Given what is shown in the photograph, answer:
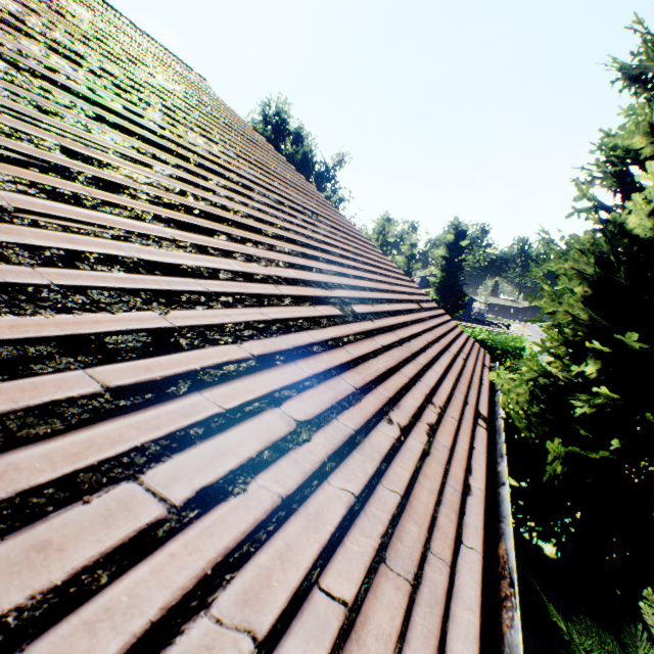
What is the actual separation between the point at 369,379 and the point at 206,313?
1.27 metres

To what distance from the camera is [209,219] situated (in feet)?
7.38

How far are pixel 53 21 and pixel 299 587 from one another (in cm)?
416

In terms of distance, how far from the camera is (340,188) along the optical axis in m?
53.9

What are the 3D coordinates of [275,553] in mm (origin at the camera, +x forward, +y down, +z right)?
(1022, 708, -161)

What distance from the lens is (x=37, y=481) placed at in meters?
0.74

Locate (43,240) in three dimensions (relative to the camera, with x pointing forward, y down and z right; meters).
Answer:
(1.18, -0.31, -1.02)

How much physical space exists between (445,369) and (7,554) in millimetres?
4142

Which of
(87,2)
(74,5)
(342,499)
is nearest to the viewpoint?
(342,499)

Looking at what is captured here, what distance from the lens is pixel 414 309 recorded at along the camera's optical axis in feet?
17.9

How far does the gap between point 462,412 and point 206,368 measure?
298 centimetres

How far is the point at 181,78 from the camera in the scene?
4516 mm

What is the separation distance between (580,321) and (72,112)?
22.0 ft

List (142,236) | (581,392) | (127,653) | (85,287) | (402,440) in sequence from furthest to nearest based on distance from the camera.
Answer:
(581,392)
(402,440)
(142,236)
(85,287)
(127,653)

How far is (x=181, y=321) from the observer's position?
1403mm

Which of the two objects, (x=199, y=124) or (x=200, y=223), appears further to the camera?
(x=199, y=124)

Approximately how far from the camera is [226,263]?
2010 millimetres

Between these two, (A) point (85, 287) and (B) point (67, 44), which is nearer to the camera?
(A) point (85, 287)

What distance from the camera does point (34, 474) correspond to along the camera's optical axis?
29.4 inches

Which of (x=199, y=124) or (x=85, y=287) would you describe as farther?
(x=199, y=124)

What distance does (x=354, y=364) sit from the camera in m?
2.35

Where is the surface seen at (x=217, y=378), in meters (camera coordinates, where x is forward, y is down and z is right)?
(1.33, 0.21, -0.45)

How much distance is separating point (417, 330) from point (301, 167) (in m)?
50.8
